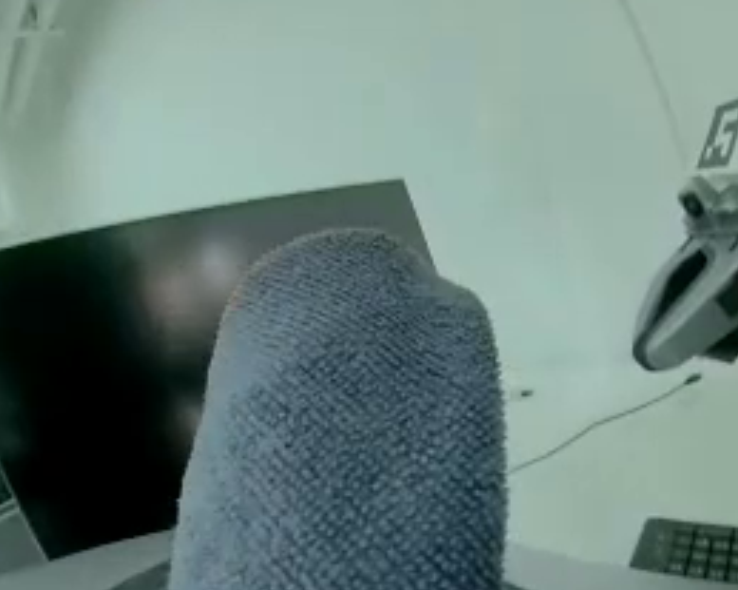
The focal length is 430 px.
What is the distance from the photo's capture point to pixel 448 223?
99.3 cm

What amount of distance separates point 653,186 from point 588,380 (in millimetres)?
386

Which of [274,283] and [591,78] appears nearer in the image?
[274,283]

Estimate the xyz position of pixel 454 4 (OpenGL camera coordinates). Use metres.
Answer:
(0.202, 0.629, -0.846)

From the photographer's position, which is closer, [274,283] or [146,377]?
[274,283]

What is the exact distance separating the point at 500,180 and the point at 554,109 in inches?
7.14

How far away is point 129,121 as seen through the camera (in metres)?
1.606

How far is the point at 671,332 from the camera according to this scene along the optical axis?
0.247m

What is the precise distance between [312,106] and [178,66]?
662 mm

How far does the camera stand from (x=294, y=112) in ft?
3.761

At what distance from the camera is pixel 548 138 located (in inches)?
32.69

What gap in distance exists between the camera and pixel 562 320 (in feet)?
2.967

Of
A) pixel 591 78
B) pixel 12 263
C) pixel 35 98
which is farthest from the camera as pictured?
pixel 35 98

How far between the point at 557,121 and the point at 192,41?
1206 mm

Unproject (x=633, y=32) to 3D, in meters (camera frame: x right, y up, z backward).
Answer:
(0.507, 0.483, -0.692)

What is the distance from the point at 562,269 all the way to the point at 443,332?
2.955ft

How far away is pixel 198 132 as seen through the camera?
1.377 meters

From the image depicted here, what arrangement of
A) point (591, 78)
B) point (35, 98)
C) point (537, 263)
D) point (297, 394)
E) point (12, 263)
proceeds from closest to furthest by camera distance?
point (297, 394)
point (12, 263)
point (591, 78)
point (537, 263)
point (35, 98)

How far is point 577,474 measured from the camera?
54.8cm

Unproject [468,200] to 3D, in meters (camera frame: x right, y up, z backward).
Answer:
(0.224, 0.209, -0.954)

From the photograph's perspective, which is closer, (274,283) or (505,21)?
(274,283)

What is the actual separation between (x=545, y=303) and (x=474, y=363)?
3.021 feet

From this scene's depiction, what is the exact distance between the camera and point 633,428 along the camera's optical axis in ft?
1.955
